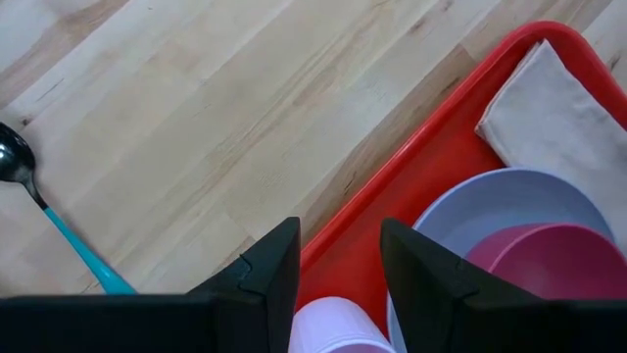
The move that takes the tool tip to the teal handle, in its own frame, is 18.2 cm to the left, 12.0 cm down and 12.5 cm forward.
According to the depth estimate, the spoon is 24.1 cm from the camera.
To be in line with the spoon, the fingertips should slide 24.1 cm to the left.
